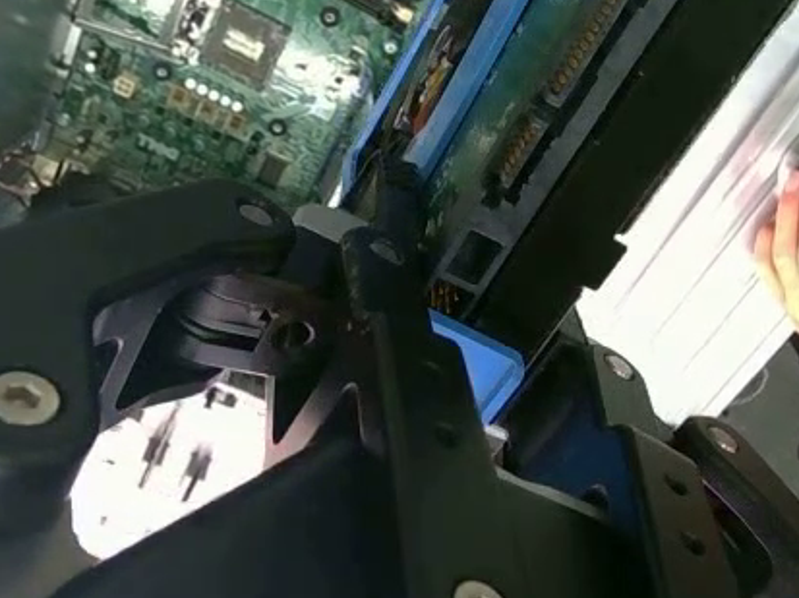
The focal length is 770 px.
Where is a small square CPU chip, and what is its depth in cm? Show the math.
Position in the image: (246, 41)
Endpoints: (214, 27), (278, 59)
Size in pixels = √((278 - 214)² + (59 - 27)²) = 72 px
Real size ≈ 4.0 cm
Distance from the camera = focal length · real size / size in pixels = 770 · 4.0 / 72 = 42.8 cm
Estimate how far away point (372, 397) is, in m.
0.085
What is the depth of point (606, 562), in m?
0.086
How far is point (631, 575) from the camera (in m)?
0.083
